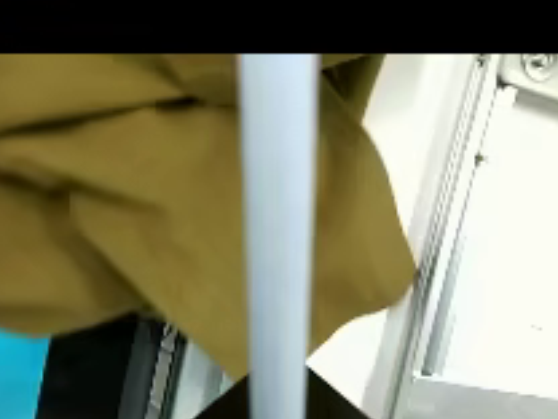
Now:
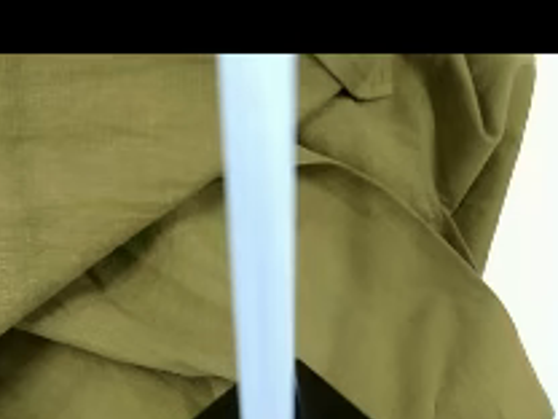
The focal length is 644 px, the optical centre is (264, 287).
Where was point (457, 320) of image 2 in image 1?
[323, 143]
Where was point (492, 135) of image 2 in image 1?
out of view
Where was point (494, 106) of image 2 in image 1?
out of view
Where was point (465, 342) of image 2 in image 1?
[328, 167]
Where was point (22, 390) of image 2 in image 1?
out of view
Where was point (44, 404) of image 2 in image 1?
out of view
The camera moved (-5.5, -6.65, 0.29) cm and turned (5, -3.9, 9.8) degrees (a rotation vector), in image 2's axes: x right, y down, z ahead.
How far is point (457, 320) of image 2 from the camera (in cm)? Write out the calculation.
Match in image 1: (323, 143)
Lens distortion: small
With the camera's turn undone = (323, 143) rotated by (-5, 3.9, -9.8) degrees = (346, 188)
Parallax in y = 188 - 320 = -132 px
Pixels from centre = 188 - 287 = -99 px
Depth = (focal length * move down - pixels from centre * move ahead) / parallax = (644 * (-6.65) - (-99) * 0.29) / (-132) = (-4282.6 - (-28.71)) / (-132) = -4253.89 / (-132) = 32.2 cm
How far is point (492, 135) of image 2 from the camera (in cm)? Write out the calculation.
Match in image 1: out of view, so can't triangulate
Estimated depth: about 32.4 cm
